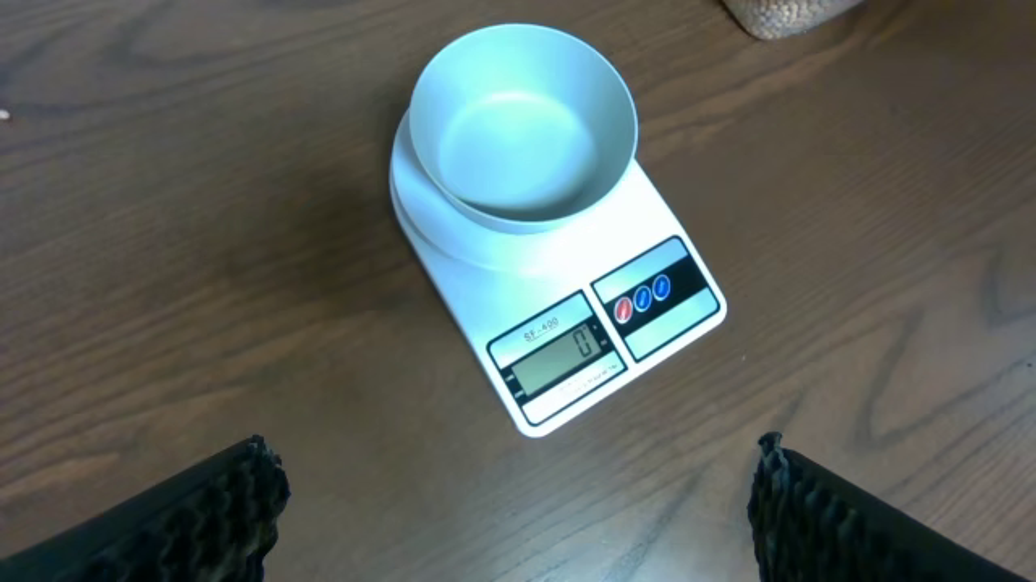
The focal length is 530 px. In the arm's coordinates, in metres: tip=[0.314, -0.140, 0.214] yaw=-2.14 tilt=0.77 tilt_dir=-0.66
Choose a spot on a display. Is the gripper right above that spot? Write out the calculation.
Display: pixel (573, 348)
Where the gripper would land: (485, 464)
Offset right in the picture: about 0.051 m
Offset up in the picture: about 0.066 m
Picture right, in the arm's axes = (cos(yaw), sin(yaw)) = (cos(-2.14), sin(-2.14)) = (-0.539, -0.842)
Picture up, in the arm's axes = (-sin(yaw), cos(yaw)) = (0.842, -0.539)
Move = offset right * picture right + offset up * picture up = 0.051 * (-0.539, -0.842) + 0.066 * (0.842, -0.539) = (0.028, -0.079) m
Target = tip + move = (0.314, -0.140) + (0.028, -0.079) = (0.342, -0.219) m
Distance to move = sqrt(0.028^2 + (-0.079)^2) = 0.084 m
Lined up (within 0.02 m)? 0.084 >= 0.02, so no
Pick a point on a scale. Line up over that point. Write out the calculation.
Scale: pixel (580, 299)
Where the gripper would land: (485, 464)
Offset right in the picture: about 0.054 m
Offset up in the picture: about 0.094 m
Picture right, in the arm's axes = (cos(yaw), sin(yaw)) = (cos(-2.14), sin(-2.14)) = (-0.539, -0.842)
Picture up, in the arm's axes = (-sin(yaw), cos(yaw)) = (0.842, -0.539)
Move = offset right * picture right + offset up * picture up = 0.054 * (-0.539, -0.842) + 0.094 * (0.842, -0.539) = (0.050, -0.096) m
Target = tip + move = (0.314, -0.140) + (0.050, -0.096) = (0.364, -0.236) m
Distance to move = sqrt(0.050^2 + (-0.096)^2) = 0.108 m
Already lined up (within 0.02 m)? 0.108 >= 0.02, so no
